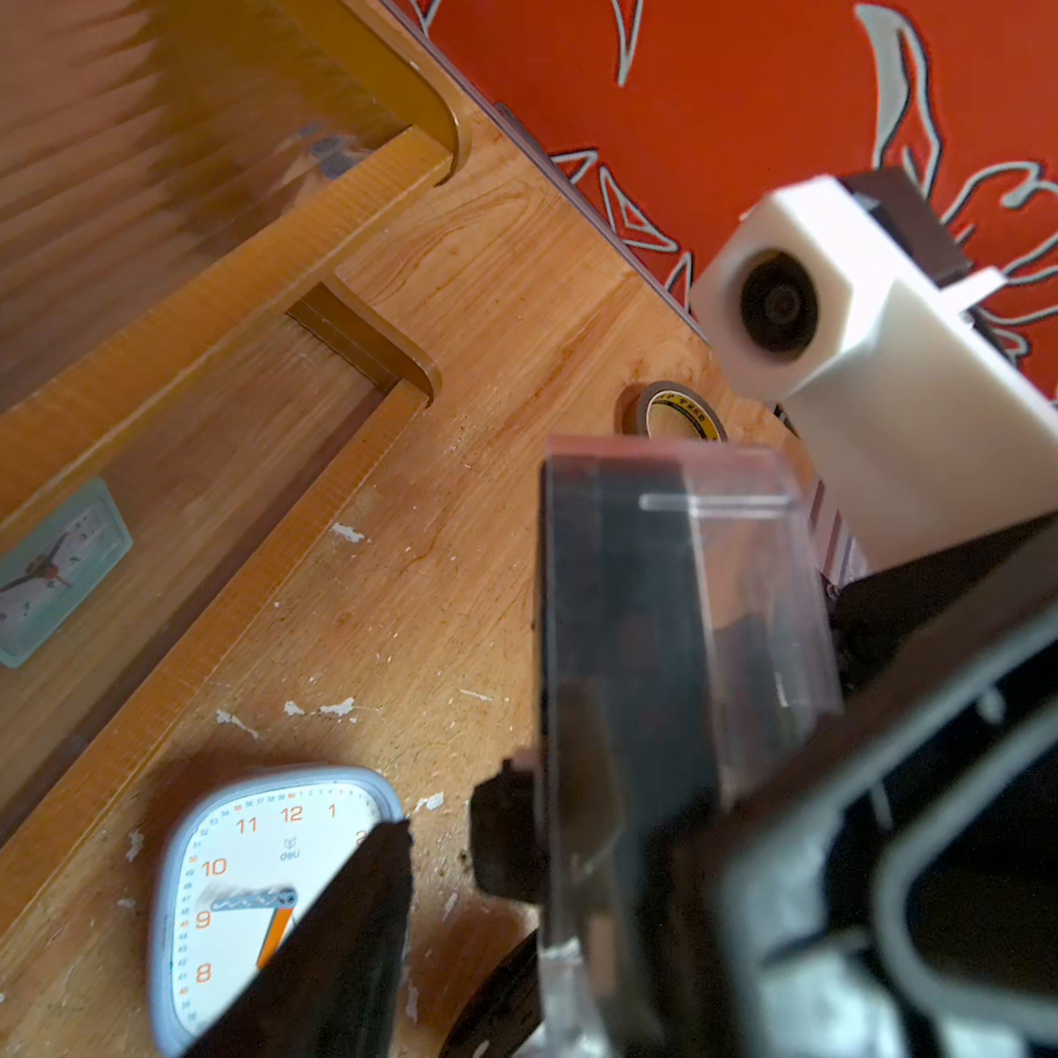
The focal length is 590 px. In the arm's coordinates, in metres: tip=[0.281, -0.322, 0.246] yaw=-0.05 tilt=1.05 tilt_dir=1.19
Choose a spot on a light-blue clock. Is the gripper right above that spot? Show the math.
Light-blue clock: at (20, 600)
Where the gripper would land: (325, 851)
Gap right in the picture ≈ -0.120 m
Gap up in the picture ≈ 0.071 m
Picture right, in the arm's axes = (cos(yaw), sin(yaw)) = (cos(-0.05), sin(-0.05)) = (0.999, -0.050)
Picture up, in the arm's axes = (-sin(yaw), cos(yaw)) = (0.050, 0.999)
Move = gap right × picture right + gap up × picture up = -0.120 × (0.999, -0.050) + 0.071 × (0.050, 0.999) = (-0.116, 0.077) m
Goal = tip + move = (0.281, -0.322) + (-0.116, 0.077) = (0.165, -0.245) m
Length of the move = √((-0.116)² + 0.077²) = 0.139 m
Lined up (within 0.02 m)? 0.139 ≥ 0.02, so no
